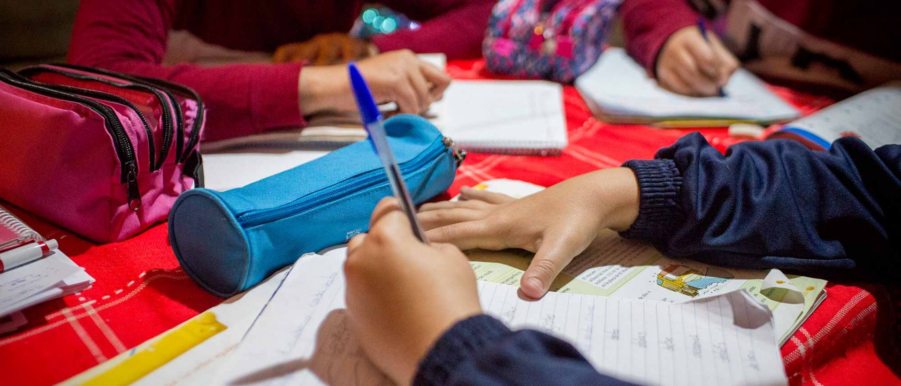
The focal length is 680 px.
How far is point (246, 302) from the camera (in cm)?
40.8
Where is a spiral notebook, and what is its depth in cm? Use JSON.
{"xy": [452, 115], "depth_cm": 69.8}
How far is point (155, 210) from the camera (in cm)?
47.9
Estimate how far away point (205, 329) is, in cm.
38.7
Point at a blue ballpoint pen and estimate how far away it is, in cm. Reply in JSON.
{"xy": [383, 147], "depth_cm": 34.9}
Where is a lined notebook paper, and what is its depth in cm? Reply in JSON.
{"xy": [659, 103], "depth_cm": 77.4}
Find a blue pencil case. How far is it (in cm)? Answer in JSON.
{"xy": [301, 207], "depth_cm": 42.6}
